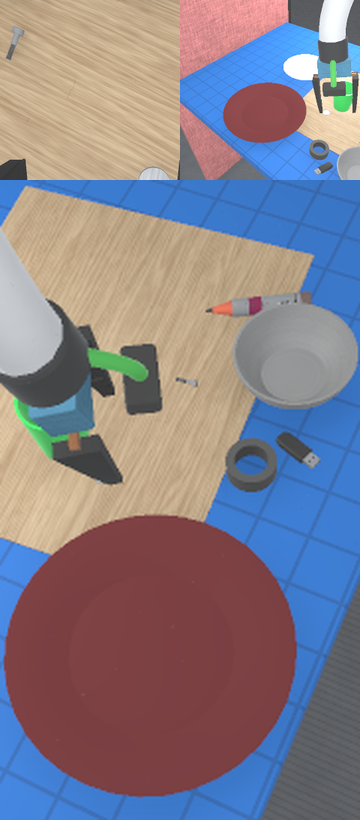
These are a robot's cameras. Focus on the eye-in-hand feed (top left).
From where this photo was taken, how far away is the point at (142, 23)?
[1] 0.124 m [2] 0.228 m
[1] 0.124 m
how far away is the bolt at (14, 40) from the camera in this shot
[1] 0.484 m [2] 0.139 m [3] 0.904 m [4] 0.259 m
[2] 0.139 m
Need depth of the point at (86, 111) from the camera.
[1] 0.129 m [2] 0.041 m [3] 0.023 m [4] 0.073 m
[1] 0.129 m
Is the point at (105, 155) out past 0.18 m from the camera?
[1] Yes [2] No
[2] No
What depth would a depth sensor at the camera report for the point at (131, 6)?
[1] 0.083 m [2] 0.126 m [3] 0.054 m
[2] 0.126 m
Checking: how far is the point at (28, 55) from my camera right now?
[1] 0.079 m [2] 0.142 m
[2] 0.142 m
